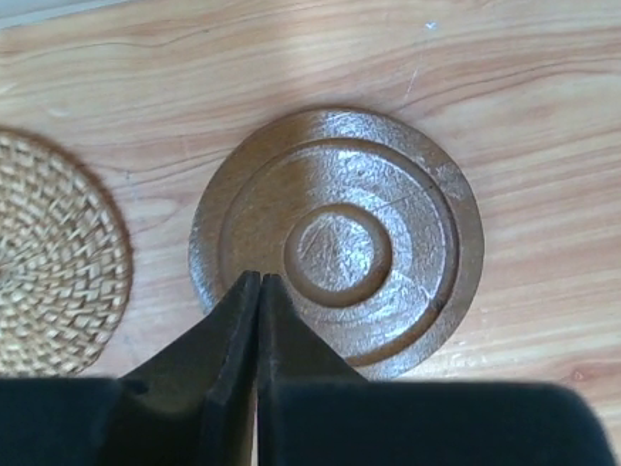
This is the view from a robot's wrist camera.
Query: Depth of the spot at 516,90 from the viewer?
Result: The spot at 516,90 sits about 8.0 inches away.
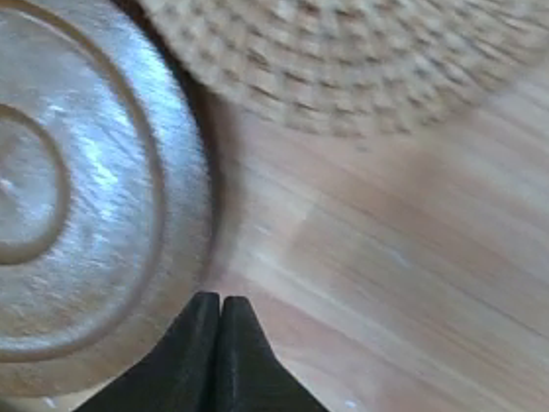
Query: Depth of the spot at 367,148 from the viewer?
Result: The spot at 367,148 sits about 6.6 inches away.
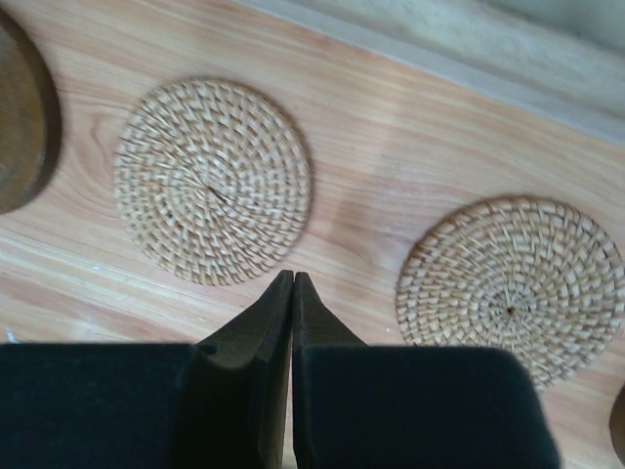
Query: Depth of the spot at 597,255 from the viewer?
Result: The spot at 597,255 sits about 6.9 inches away.
